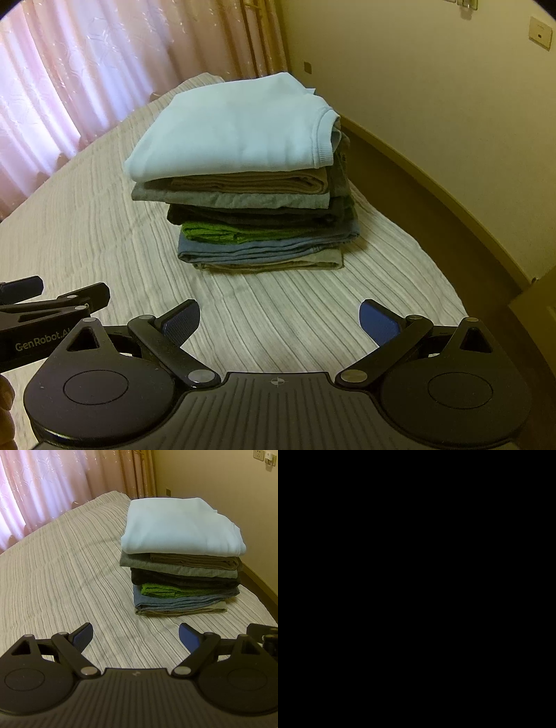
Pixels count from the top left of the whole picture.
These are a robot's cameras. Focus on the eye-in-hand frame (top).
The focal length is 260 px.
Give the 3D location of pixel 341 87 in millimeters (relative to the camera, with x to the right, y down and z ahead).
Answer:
(428, -969, 1389)

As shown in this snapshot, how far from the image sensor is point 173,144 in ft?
0.96

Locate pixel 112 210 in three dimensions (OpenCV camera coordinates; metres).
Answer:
(-0.459, -0.084, 0.628)

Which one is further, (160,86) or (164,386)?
(160,86)

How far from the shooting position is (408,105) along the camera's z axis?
3.406 feet

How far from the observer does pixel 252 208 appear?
353mm

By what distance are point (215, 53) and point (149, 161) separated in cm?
152.1

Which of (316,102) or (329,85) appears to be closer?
(316,102)

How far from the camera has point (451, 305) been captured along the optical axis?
14.83 inches

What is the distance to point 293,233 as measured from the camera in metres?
0.40

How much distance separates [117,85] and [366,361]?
1.72 m

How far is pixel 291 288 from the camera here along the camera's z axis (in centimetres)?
44.4

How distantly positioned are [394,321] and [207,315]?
0.40m

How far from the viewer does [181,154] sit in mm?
290

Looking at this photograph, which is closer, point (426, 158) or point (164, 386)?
point (164, 386)

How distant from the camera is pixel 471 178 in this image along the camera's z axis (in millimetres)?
936

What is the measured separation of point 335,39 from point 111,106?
1386mm

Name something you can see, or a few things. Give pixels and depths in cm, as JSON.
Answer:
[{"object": "pale blue sweatshirt", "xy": [237, 132], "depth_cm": 29.7}]
